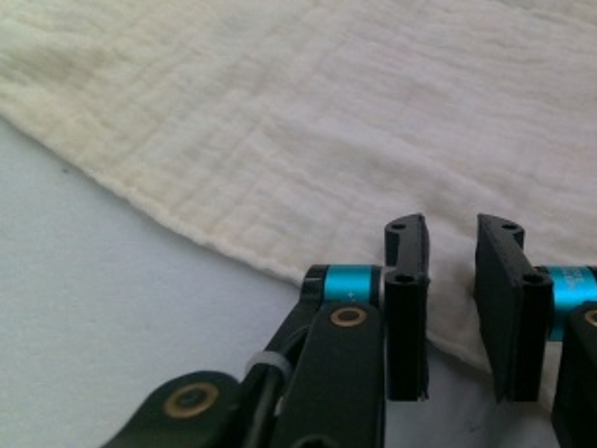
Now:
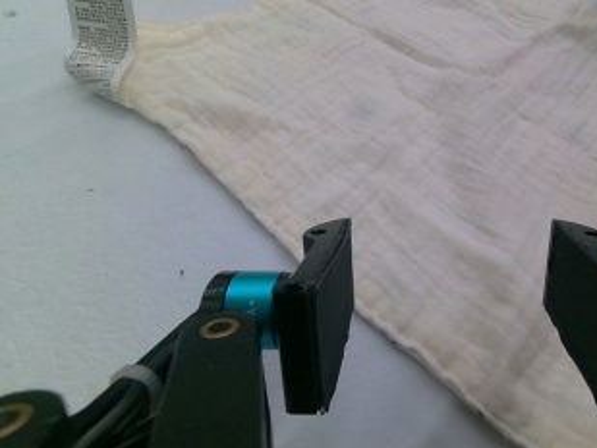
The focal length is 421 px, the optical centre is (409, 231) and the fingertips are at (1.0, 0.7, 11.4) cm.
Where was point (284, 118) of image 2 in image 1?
[125, 47]
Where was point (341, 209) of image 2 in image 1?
[210, 149]
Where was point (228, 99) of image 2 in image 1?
[44, 39]
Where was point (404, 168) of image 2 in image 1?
[291, 83]
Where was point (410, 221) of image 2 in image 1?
[304, 142]
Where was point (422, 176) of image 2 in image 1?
[315, 87]
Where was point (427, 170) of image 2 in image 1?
[322, 78]
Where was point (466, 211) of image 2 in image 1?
[380, 118]
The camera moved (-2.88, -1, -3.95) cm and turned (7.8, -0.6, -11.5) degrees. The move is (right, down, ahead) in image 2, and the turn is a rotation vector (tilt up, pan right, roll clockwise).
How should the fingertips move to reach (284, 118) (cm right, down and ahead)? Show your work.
In image 1: (125, 47)
Lens distortion: small
Without the rotation = (125, 47) rotated by (-7.8, 0.6, 11.5) degrees = (181, 64)
Disparity in x = 181 − 284 = -103 px
Pixels from centre = 181 − 409 = -228 px
Depth = (focal length × move right − pixels from centre × move ahead) / disparity = (421 × (-2.88) − (-228) × (-3.95)) / (-103) = (-1212.48 − 900.6) / (-103) = -2113.08 / (-103) = 20.5 cm
Right of the camera = (x − centre x) × depth / focal length = (284 − 409) × 20.5 / 421 = -6.1 cm
Down from the camera = (y − centre y) × depth / focal length = (118 − 231) × 20.5 / 421 = -5.5 cm
Offset = (right, down, depth) − fingertips = (-6.1, -5.5, 20.5) − (1.0, 0.7, 11.4) = (-7.1, -6.2, 9.1) cm
Between the fingers? no
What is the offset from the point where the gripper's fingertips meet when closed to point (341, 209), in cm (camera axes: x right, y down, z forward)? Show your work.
In image 1: (210, 149)
Lens distortion: small
Without the rotation = (210, 149) rotated by (-7.8, 0.6, 11.5) degrees = (234, 171)
Disparity in x = 234 − 341 = -107 px
Pixels from centre = 234 − 409 = -175 px
Depth = (focal length × move right − pixels from centre × move ahead) / disparity = (421 × (-2.88) − (-175) × (-3.95)) / (-107) = (-1212.48 − 691.25) / (-107) = -1903.73 / (-107) = 17.8 cm
Right of the camera = (x − centre x) × depth / focal length = (341 − 409) × 17.8 / 421 = -2.9 cm
Down from the camera = (y − centre y) × depth / focal length = (209 − 231) × 17.8 / 421 = -0.9 cm
Offset = (right, down, depth) − fingertips = (-2.9, -0.9, 17.8) − (1.0, 0.7, 11.4) = (-3.9, -1.6, 6.4) cm
Between the fingers? no
